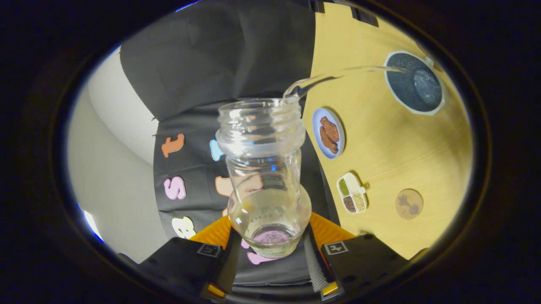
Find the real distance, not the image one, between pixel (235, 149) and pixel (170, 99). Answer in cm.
121.0 centimeters

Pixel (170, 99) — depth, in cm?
78.3 centimeters

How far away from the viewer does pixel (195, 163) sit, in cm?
87.7 centimeters

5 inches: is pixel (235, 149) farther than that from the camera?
Nope

